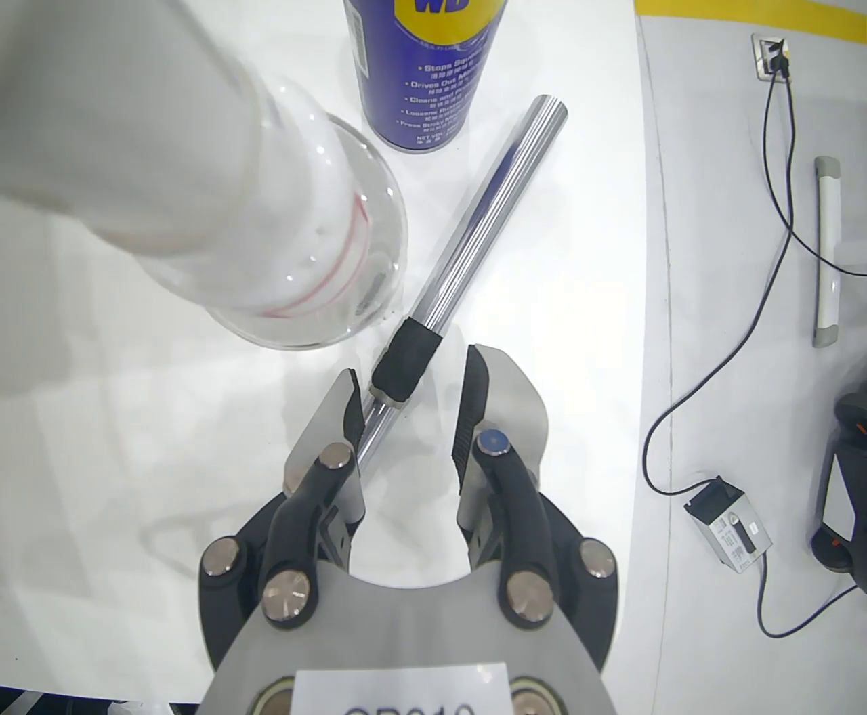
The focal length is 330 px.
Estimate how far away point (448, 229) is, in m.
0.146
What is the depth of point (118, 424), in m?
0.153
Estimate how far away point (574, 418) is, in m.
0.165
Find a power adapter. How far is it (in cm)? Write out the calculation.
Location: (728, 531)
Opposite edges: (706, 540), (753, 506)
Size in the image = sqrt((753 - 706)^2 + (540 - 506)^2) = 58 px
Actual size: about 14.2 cm
Distance = focal length * actual size / size in the image = 330 * 14.2 / 58 = 80.8 cm
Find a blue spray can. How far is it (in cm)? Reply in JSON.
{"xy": [423, 68], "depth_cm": 8.5}
